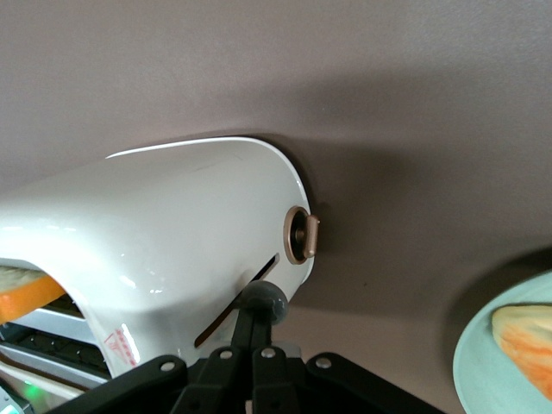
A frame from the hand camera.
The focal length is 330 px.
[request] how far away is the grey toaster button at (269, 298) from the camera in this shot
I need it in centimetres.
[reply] Depth: 15.5 cm.
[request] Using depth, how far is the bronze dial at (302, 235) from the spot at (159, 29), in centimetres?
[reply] I'd say 19.8 cm.
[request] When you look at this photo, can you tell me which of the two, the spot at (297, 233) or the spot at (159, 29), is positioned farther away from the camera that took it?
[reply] The spot at (159, 29) lies farther out.
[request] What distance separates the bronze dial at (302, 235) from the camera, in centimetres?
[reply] I'd say 22.8 cm.
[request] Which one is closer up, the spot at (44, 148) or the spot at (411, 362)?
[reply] The closer one is the spot at (411, 362).
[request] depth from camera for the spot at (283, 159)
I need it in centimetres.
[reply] Estimated at 23.8 cm.
